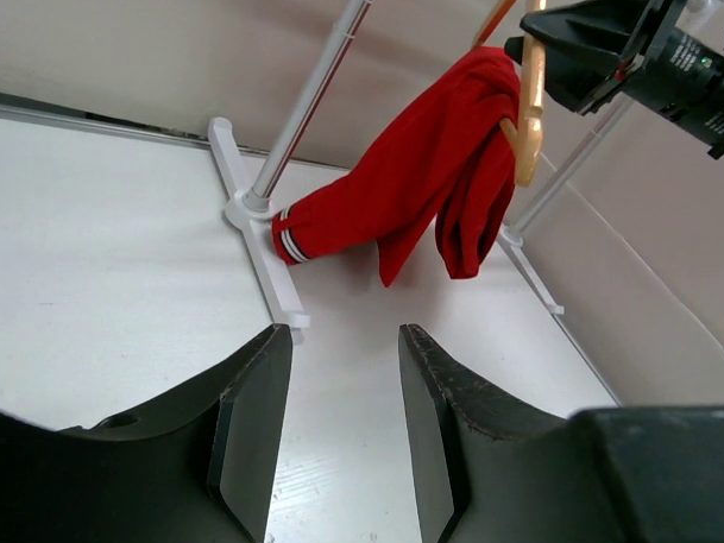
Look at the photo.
**Question:** Camera-to-pixel (445, 289) range? [cm] Number only.
**Answer:** 68.7

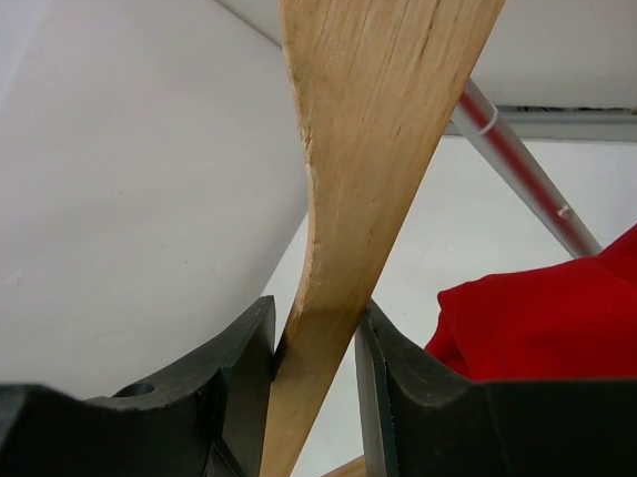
**Question:** Camera-to-pixel (401, 183) range? [cm] Number only.
**Answer:** 10.8

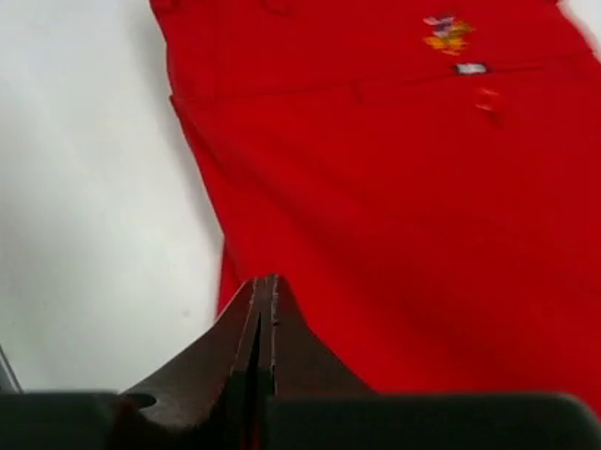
**Question:** Camera-to-pixel (200, 392) range? [cm] Number only.
**Answer:** 7.9

